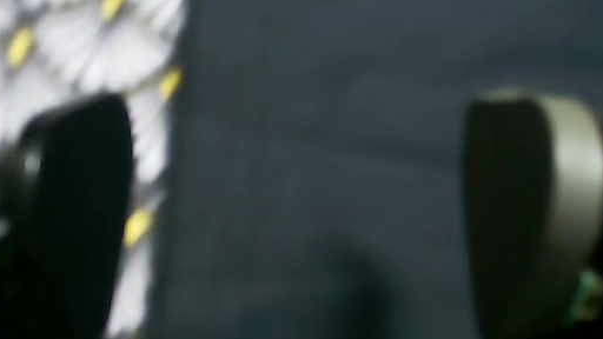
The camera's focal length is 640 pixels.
What's the spatial distance between the point at (222, 205) and the point at (262, 188)? I need it in m.
0.011m
Depth reading at the point at (395, 167)? I need it in m.
0.171m
How far off is the point at (426, 183) from whoever took this picture? I need it in m.
0.172m
Give me the depth of the point at (222, 205). I need it in m.
0.161m
The point at (170, 293) — depth? I need it in m.
0.152m
Along the viewing direction, how far away is the point at (262, 188)? I need it in m.
0.164m
Can you tell how far the point at (163, 243) is from the camera? I need it in m.
0.156m
